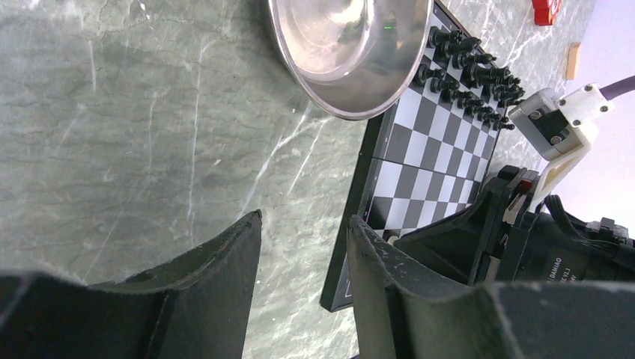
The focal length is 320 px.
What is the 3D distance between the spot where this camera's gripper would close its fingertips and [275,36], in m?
0.09

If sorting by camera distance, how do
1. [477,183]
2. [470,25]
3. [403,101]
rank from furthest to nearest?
[477,183] > [470,25] > [403,101]

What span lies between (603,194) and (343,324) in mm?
696

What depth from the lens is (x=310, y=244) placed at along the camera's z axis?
26.5cm

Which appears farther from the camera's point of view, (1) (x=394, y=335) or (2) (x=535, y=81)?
(2) (x=535, y=81)

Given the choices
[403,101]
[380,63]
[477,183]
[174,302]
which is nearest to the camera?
[174,302]

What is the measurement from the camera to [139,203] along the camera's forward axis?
16.5cm

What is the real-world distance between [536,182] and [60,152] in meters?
0.27

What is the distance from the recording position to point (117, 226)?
0.529 ft

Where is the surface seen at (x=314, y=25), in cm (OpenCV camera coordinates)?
(-0.1, -10.1, 20.8)

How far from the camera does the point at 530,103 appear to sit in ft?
0.66

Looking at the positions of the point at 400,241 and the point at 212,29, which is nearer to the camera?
the point at 212,29

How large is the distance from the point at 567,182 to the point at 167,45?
86.9 centimetres

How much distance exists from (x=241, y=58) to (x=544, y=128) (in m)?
0.19

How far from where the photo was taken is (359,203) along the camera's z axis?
0.27 metres

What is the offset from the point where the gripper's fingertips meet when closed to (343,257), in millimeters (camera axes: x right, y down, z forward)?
(29, 49, 133)

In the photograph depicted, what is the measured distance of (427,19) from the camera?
0.23m

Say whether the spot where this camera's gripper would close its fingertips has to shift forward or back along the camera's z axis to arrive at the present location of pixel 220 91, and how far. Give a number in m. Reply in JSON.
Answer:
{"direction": "forward", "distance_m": 0.030}

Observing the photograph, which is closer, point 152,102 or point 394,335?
point 394,335

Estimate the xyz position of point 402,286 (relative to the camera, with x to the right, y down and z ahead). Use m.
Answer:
(0.018, 0.022, 0.068)

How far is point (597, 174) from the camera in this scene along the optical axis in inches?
27.39

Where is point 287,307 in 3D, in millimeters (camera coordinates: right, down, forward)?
(-24, 105, 268)

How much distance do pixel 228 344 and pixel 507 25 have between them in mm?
492

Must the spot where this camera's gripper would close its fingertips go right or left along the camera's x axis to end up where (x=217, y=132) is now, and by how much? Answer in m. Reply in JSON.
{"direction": "left", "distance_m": 0.050}

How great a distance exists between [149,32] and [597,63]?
3.031 feet

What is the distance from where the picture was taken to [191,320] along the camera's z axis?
67 millimetres

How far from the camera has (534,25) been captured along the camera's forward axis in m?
0.48
